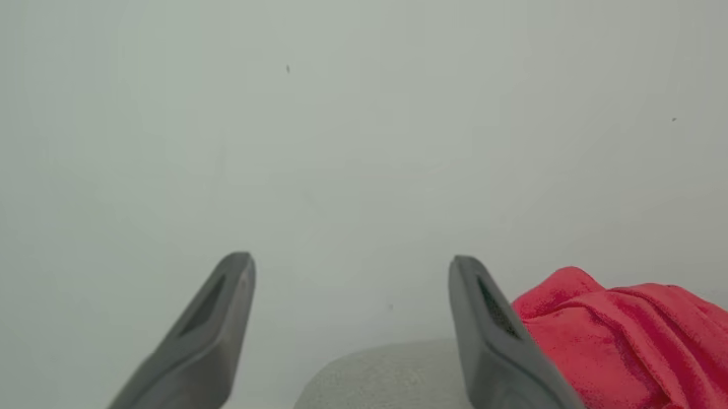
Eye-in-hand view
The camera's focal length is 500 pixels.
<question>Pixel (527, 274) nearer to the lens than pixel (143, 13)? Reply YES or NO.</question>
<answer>NO</answer>
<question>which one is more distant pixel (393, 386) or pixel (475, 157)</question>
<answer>Pixel (475, 157)</answer>
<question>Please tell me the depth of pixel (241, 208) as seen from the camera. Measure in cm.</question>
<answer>66.8 centimetres</answer>
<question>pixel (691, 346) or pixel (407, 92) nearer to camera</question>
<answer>Pixel (691, 346)</answer>
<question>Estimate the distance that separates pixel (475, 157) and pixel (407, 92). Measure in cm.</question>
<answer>13.1 centimetres</answer>
